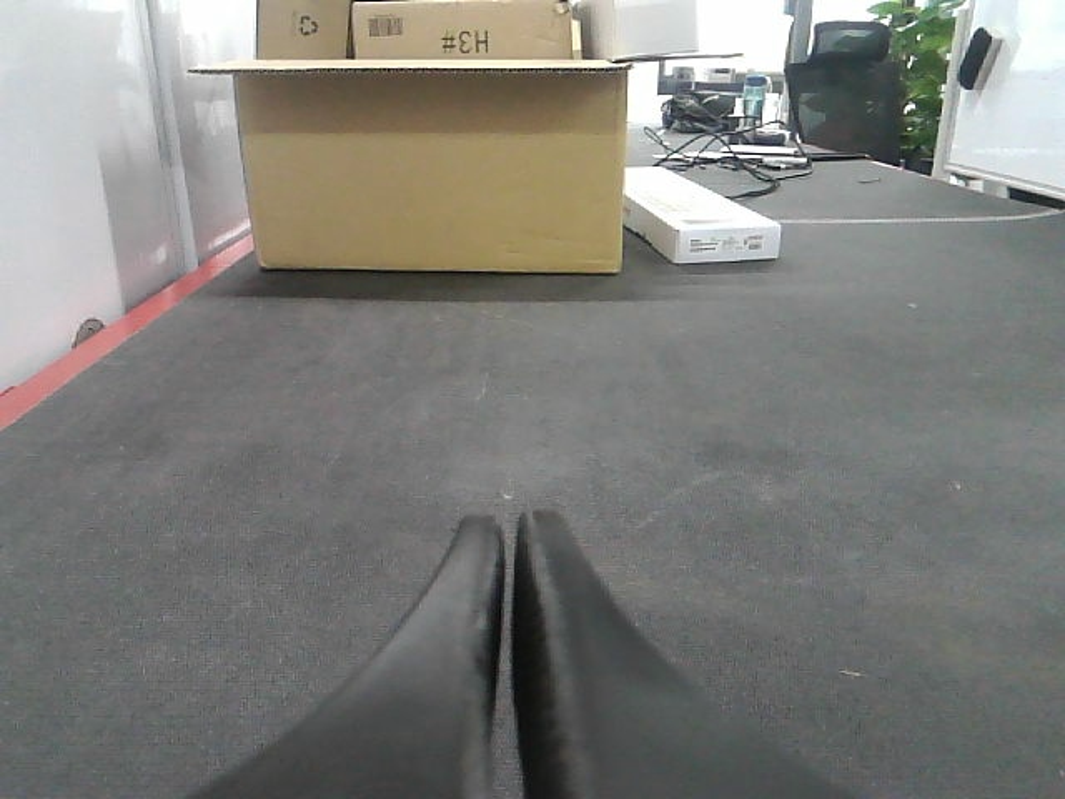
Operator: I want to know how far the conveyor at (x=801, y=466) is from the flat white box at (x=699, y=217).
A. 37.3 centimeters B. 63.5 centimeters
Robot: B. 63.5 centimeters
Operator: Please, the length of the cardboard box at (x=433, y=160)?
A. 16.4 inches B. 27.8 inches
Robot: A. 16.4 inches
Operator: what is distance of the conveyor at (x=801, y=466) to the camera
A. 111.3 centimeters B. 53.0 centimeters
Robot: B. 53.0 centimeters
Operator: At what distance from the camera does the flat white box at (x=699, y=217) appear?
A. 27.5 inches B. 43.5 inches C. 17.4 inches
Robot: B. 43.5 inches
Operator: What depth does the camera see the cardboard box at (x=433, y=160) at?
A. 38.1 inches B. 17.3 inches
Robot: A. 38.1 inches
